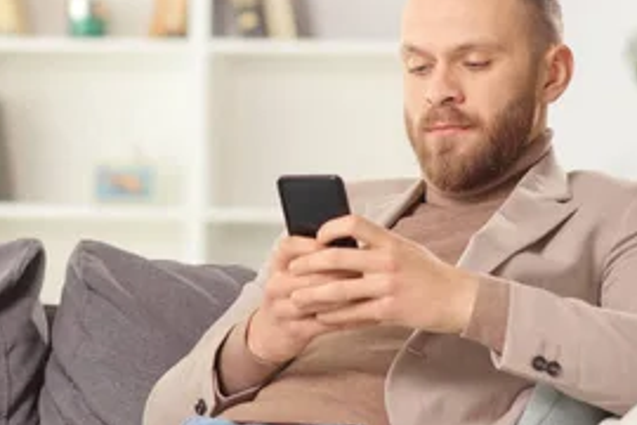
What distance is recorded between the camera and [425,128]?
2479 mm

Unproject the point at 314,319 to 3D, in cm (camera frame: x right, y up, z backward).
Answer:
(0, -11, -226)

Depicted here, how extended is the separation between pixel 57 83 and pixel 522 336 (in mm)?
3284

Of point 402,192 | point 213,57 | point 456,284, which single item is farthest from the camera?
point 213,57

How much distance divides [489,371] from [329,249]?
268mm

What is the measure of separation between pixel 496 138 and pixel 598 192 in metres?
0.13

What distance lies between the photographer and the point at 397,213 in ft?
8.33

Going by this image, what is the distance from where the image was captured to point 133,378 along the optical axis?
2679 mm

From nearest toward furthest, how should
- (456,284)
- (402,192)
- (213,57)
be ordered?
(456,284) → (402,192) → (213,57)

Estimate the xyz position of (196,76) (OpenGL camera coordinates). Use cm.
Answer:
(-29, 32, -505)

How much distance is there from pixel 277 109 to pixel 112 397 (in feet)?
8.59

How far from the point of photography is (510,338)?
2.15m

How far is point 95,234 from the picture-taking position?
5.36 meters

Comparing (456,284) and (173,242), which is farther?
(173,242)

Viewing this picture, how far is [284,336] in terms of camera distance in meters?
2.29

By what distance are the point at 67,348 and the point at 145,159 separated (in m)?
2.54

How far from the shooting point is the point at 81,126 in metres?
5.29

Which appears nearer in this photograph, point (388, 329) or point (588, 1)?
point (388, 329)

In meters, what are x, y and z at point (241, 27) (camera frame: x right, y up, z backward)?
(-0.18, 0.44, -5.09)

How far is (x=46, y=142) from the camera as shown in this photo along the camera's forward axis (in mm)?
5289

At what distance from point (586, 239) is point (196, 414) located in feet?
1.57

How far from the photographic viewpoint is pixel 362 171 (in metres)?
5.20

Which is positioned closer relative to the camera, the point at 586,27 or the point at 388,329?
the point at 388,329
